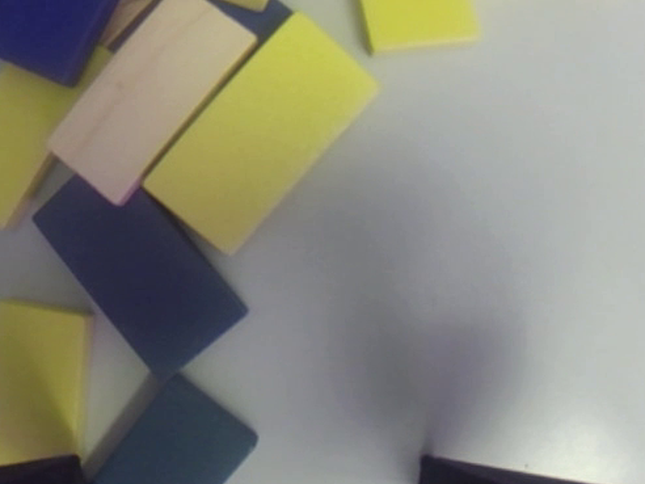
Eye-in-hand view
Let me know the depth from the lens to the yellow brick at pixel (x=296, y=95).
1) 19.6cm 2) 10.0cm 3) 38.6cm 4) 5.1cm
2) 10.0cm

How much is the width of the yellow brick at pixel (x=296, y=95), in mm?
21mm.

